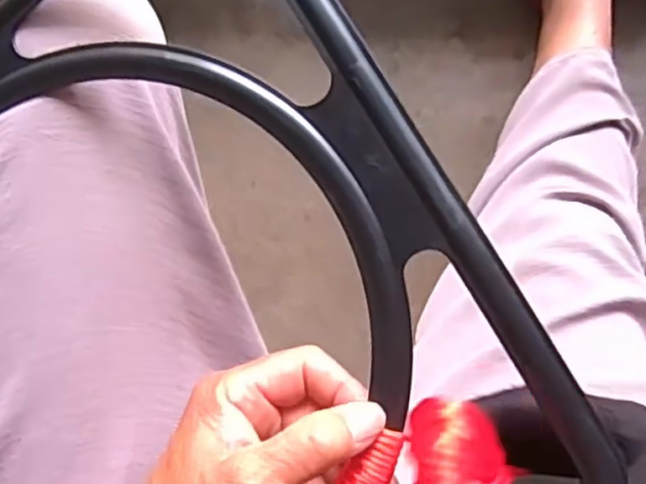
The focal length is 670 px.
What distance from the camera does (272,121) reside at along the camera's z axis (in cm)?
28.2

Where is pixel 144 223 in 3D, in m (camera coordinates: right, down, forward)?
(-0.087, -0.008, 0.316)

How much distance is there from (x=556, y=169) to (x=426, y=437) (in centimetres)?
43.0

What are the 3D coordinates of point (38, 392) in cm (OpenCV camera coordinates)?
(-13.2, 7.0, 28.8)

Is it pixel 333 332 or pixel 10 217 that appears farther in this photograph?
pixel 333 332

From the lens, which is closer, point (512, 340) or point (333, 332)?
point (512, 340)

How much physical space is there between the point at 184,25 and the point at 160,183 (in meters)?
0.626

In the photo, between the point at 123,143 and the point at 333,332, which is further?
the point at 333,332

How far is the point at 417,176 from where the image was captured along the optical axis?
26.9cm

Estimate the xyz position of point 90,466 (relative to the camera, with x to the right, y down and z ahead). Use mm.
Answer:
(-108, 104, 287)

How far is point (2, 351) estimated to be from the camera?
0.292m

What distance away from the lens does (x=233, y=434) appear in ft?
0.851

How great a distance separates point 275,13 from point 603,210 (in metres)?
0.474

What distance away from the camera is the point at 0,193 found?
297 millimetres

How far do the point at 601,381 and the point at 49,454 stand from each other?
35.2 cm

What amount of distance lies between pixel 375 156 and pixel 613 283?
12.65 inches

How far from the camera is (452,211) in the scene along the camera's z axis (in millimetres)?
266

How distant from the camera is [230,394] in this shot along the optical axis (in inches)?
10.57

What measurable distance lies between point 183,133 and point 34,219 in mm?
94

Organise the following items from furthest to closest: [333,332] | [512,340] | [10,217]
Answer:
[333,332] > [10,217] > [512,340]

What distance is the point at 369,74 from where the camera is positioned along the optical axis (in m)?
0.273

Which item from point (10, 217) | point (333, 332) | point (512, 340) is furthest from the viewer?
point (333, 332)

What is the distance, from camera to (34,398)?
0.944 ft
